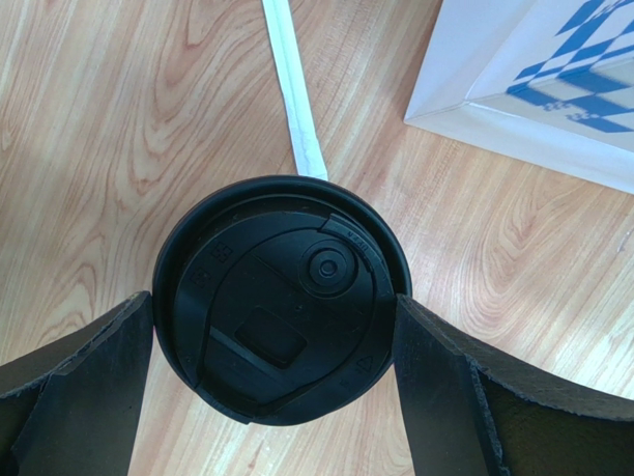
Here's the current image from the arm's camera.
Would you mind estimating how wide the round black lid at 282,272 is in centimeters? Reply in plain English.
Measured across, the round black lid at 282,272 comes to 8.4 cm.
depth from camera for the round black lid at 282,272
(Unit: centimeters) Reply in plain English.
The round black lid at 282,272 appears at a camera distance of 13.7 cm.
